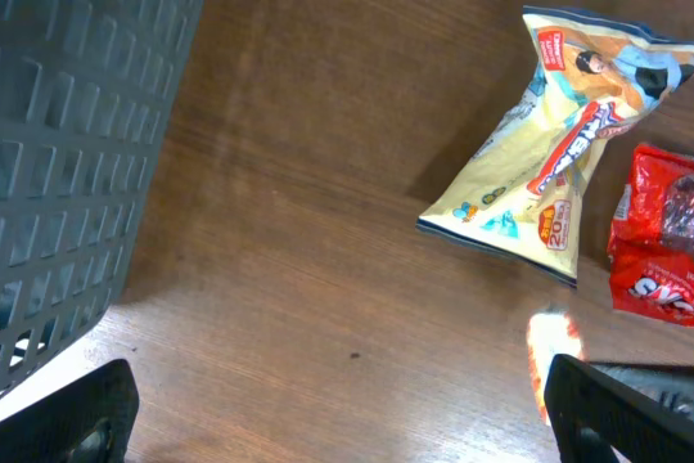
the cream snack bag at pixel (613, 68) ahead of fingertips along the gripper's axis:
0.21 meters
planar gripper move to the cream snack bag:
0.17 meters right; 0.05 meters up
